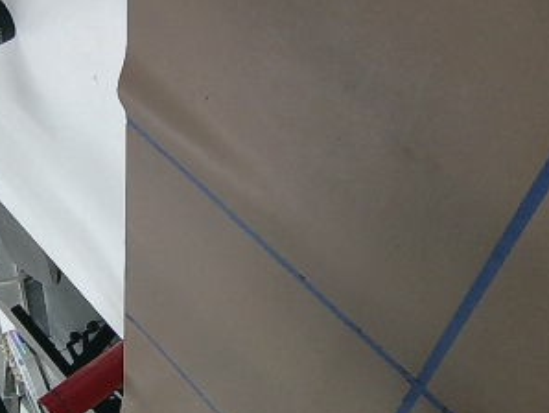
pixel (59, 249) depth estimate ... 161.6 cm.
camera-to-pixel (251, 47) distance ... 67.5 cm.
pixel (247, 277) camera range ... 88.0 cm.
estimated depth of pixel (139, 275) ... 109.7 cm.
